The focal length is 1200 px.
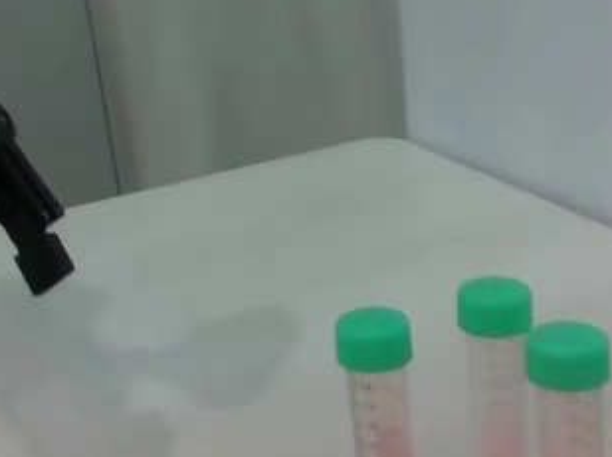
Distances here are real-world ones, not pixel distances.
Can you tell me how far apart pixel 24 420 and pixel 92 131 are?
1.20 meters

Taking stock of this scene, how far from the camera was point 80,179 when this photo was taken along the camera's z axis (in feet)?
5.75

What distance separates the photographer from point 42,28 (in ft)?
5.36

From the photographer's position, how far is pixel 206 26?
54.92 inches

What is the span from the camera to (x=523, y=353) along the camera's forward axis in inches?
12.62

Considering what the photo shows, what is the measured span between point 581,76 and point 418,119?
0.21 meters

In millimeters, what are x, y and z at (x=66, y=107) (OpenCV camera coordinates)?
(-343, -173, 1695)

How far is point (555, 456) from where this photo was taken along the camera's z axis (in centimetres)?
33.0

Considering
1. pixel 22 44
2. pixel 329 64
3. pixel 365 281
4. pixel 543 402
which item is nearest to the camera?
pixel 543 402

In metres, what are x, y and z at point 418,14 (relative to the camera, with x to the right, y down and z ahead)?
(0.084, -0.159, 0.892)

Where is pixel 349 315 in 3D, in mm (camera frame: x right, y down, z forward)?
(12, 24, 339)

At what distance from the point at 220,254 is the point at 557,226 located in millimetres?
208

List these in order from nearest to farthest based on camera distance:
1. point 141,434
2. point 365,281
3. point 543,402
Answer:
point 543,402
point 141,434
point 365,281

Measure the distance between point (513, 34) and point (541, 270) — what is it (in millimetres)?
180

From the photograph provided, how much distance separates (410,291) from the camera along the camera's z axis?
677mm

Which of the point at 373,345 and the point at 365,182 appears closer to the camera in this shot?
the point at 373,345

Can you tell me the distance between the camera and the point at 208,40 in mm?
1400

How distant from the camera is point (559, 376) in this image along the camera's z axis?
1.020 feet

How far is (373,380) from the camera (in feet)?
1.09

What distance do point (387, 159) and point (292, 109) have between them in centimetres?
37.0

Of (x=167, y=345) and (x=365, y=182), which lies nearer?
(x=167, y=345)

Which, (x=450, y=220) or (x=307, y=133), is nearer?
(x=450, y=220)

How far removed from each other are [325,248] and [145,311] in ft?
0.43
